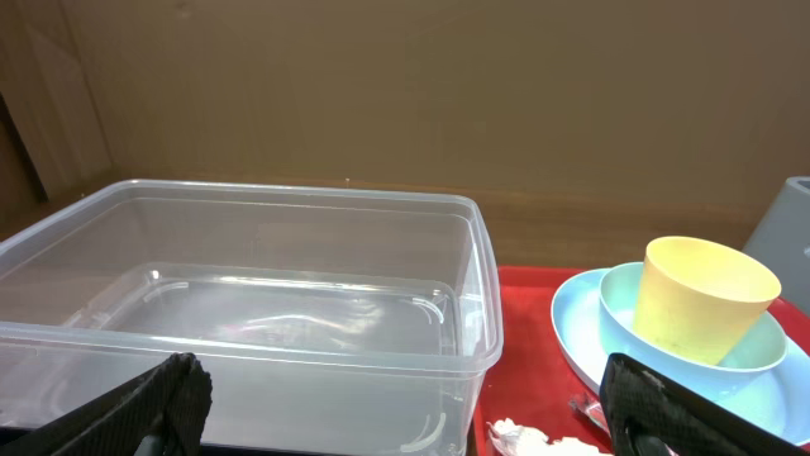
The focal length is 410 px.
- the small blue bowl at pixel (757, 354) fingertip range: 12.0 in
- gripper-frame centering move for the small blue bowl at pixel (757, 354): 9.5 in to the right, then 5.0 in down
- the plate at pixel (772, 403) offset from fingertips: 10.1 in to the right, then 6.3 in down, then 5.2 in forward
